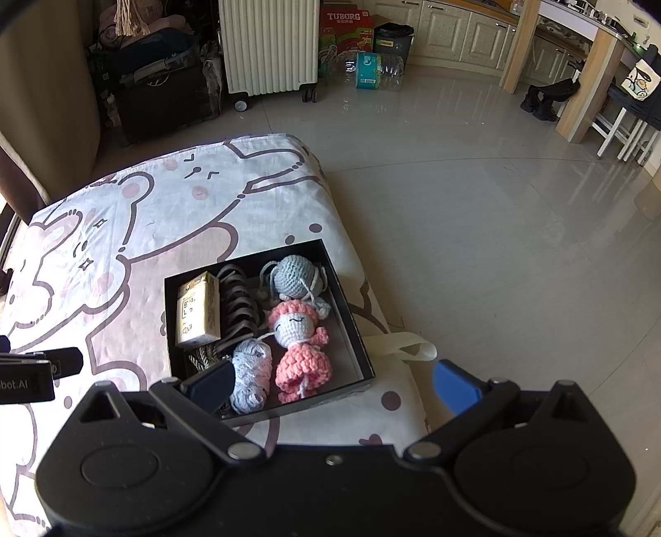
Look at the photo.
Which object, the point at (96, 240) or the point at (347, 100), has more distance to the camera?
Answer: point at (347, 100)
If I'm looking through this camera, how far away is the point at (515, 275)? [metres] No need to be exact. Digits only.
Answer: 0.66
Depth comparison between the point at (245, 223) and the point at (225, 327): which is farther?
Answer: point at (245, 223)
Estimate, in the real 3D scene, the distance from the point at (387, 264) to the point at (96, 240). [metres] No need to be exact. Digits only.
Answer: 0.60
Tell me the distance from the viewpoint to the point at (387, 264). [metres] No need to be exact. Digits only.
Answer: 0.66
